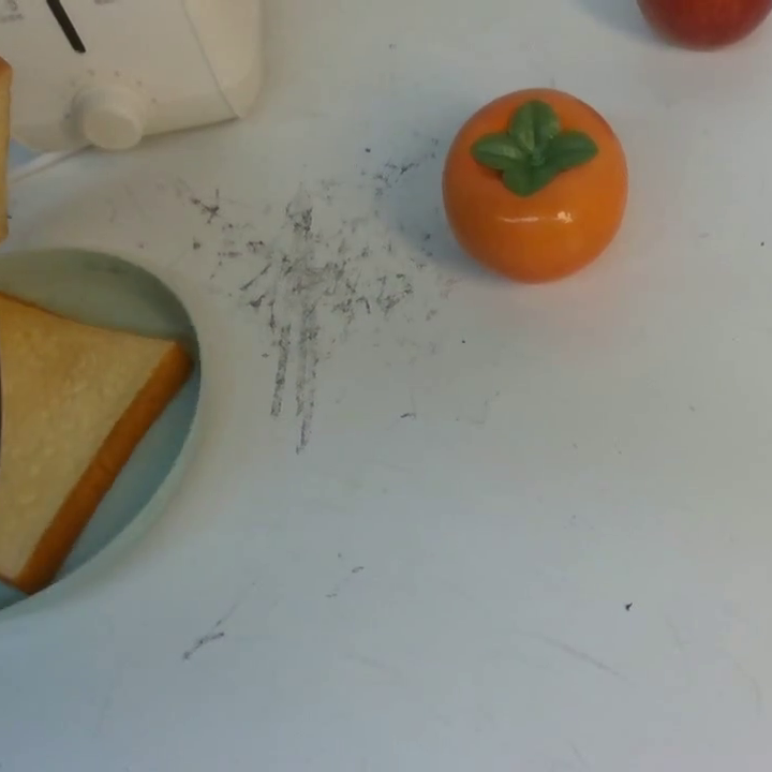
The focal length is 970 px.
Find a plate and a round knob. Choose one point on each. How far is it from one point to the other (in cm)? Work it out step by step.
Plate: at (87, 285), depth: about 43.6 cm
Round knob: at (110, 105), depth: about 45.0 cm
Offset in the image plane: about 8.5 cm
Depth offset = 45.0 - 43.6 = 1.4 cm
Distance = sqrt(offset in the image plane^2 + depth offset^2) = sqrt(8.5^2 + 1.4^2) = 8.6 cm
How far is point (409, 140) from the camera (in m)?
0.502
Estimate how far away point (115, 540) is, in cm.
39.0
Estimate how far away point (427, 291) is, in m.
0.454
